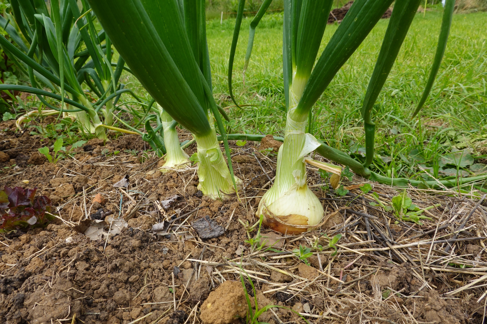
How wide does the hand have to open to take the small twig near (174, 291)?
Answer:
0.003 m.
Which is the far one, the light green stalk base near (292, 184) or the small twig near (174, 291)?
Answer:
The light green stalk base.
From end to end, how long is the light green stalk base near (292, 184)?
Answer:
0.144 m.
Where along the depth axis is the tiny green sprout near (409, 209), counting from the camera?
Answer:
0.378 m.
